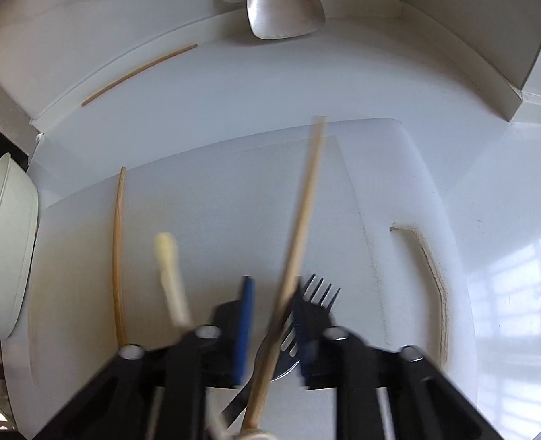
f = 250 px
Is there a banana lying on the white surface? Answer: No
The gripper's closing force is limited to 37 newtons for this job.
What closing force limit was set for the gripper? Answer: The closing force limit is 37 newtons.
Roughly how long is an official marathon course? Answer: About 42.2 kilometres
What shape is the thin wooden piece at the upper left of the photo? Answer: It is a long, narrow stick.
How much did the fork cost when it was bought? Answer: Can't tell from the photo
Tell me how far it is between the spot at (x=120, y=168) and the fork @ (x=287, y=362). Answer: 224 millimetres
